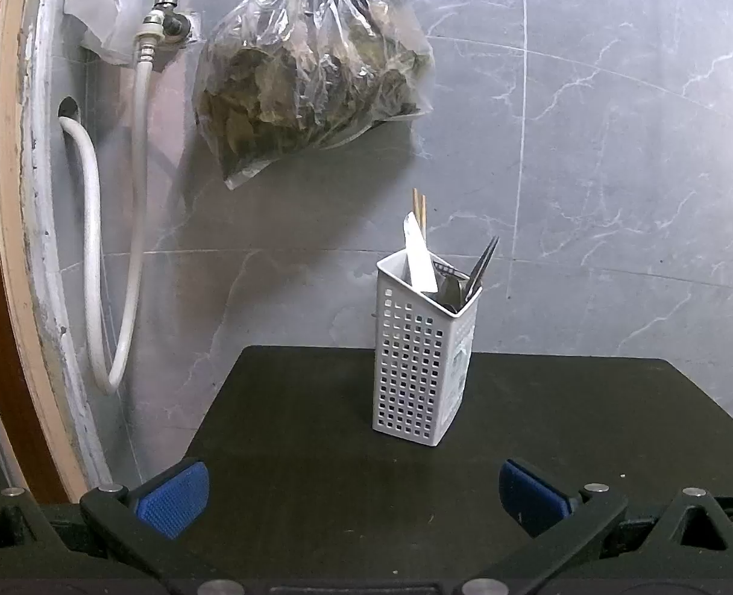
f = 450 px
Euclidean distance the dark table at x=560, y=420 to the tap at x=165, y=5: 73.6 centimeters.
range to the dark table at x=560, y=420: 48.0 centimeters.
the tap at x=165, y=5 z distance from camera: 47.4 centimeters.
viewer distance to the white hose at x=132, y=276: 62.6 centimeters.
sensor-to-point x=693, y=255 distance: 61.0 centimeters.
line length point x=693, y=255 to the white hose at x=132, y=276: 90.4 centimeters.
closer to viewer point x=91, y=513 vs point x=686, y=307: Point x=91, y=513.
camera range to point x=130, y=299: 63.2 centimeters.
